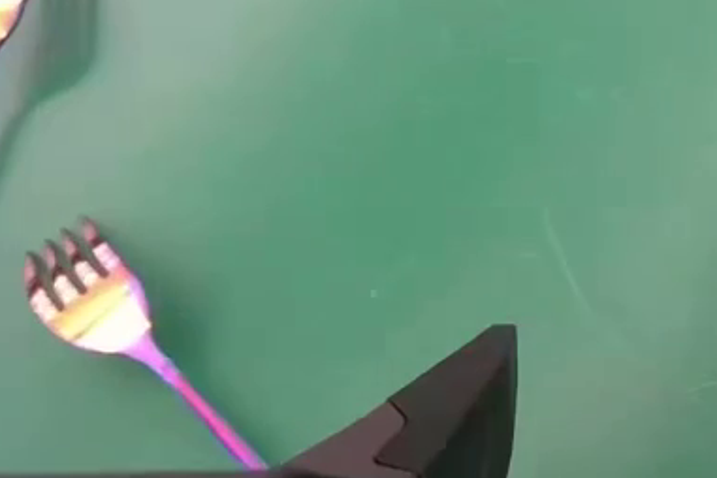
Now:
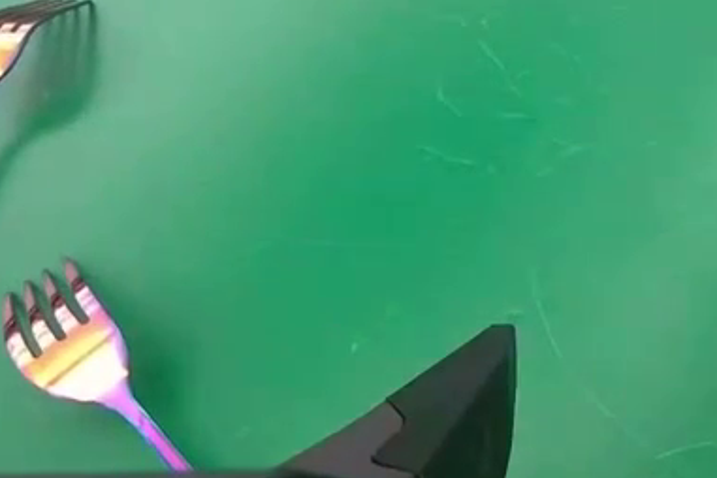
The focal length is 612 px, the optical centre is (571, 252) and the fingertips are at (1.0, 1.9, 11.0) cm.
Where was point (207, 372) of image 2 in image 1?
[228, 322]
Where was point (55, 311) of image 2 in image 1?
[76, 267]
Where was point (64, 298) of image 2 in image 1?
[84, 255]
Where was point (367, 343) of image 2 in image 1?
[386, 292]
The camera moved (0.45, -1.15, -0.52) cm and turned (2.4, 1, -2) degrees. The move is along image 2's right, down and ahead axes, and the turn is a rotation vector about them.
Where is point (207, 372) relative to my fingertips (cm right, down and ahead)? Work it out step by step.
Match in image 1: (228, 322)
Lens distortion: small
Corrected for the turn = (228, 322) rotated by (-2.4, -1, 2) degrees = (209, 337)
Disparity in y = 337 - 372 = -35 px
Pixels from centre = 337 - 252 = 85 px
Depth = (focal length · move down - pixels from centre · move ahead) / disparity = (612 · (-1.15) - 85 · (-0.52)) / (-35) = (-703.8 - (-44.2)) / (-35) = -659.6 / (-35) = 18.8 cm
Right of the camera ≈ -11.3 cm
Down from the camera ≈ 3.7 cm
From the fingertips = (right, down, depth) - fingertips = (-11.3, 3.7, 18.8) - (1.0, 1.9, 11.0) = (-12.3, 1.8, 7.8) cm
Would the fingertips close on that exact spot? no
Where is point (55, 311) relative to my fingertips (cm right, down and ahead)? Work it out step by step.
Match in image 1: (76, 267)
Lens distortion: small
Corrected for the turn = (76, 267) rotated by (-2.4, -1, 2) degrees = (57, 275)
Disparity in y = 275 - 311 = -36 px
Pixels from centre = 275 - 252 = 23 px
Depth = (focal length · move down - pixels from centre · move ahead) / disparity = (612 · (-1.15) - 23 · (-0.52)) / (-36) = (-703.8 - (-11.96)) / (-36) = -691.84 / (-36) = 19.2 cm
Right of the camera ≈ -16.4 cm
Down from the camera ≈ 1.9 cm
From the fingertips = (right, down, depth) - fingertips = (-16.4, 1.9, 19.2) - (1.0, 1.9, 11.0) = (-17.4, 0.0, 8.2) cm
Would the fingertips close on that exact spot? no
